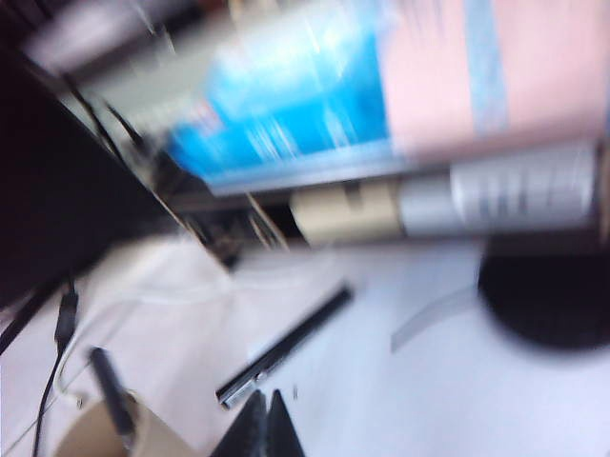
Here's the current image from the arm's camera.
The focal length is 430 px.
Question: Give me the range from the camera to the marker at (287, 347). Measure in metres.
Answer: 0.373 m.

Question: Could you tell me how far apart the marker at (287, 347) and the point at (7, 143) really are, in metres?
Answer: 0.359 m.

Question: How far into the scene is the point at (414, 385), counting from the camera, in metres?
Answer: 0.303 m.

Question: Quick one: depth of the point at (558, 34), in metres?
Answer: 0.199 m.

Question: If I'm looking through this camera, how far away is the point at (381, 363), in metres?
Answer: 0.325 m.

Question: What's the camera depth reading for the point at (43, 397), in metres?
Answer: 0.478 m.

